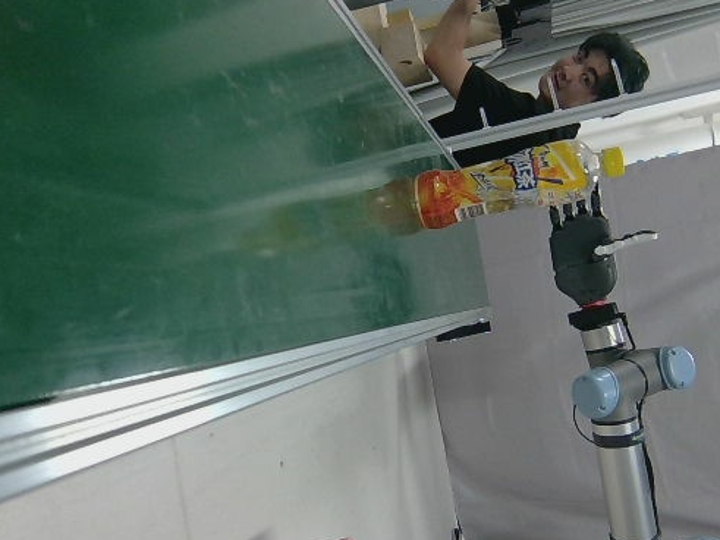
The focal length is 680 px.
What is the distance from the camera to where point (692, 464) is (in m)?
1.473

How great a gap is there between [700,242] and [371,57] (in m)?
1.142

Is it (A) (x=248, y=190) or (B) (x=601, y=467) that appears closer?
(A) (x=248, y=190)

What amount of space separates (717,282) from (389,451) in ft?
2.771

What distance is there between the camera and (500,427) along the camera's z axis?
5.234 ft

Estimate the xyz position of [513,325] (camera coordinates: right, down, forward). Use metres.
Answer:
(0.362, 0.129, 1.582)

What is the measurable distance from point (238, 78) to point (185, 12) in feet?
0.147

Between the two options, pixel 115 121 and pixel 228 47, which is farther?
pixel 228 47

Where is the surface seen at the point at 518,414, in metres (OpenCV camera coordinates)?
(0.374, 0.341, 1.583)

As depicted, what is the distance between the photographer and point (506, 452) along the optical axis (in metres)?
1.593

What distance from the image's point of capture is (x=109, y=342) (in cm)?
18.3

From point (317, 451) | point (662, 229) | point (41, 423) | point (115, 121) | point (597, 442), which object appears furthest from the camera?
point (662, 229)

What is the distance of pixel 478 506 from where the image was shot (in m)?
1.614

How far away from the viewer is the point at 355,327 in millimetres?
418

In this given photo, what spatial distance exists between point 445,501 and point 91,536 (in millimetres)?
1203

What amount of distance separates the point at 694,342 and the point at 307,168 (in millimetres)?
1362

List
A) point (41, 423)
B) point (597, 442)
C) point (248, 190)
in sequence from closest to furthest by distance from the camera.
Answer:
1. point (41, 423)
2. point (248, 190)
3. point (597, 442)

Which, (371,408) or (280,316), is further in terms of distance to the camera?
(371,408)

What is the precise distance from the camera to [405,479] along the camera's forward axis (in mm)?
1243

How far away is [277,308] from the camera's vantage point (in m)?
0.301

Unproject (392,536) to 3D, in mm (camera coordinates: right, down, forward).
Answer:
(53, 436, 1093)

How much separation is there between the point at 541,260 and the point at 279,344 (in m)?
1.351

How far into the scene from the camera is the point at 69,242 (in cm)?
17.5
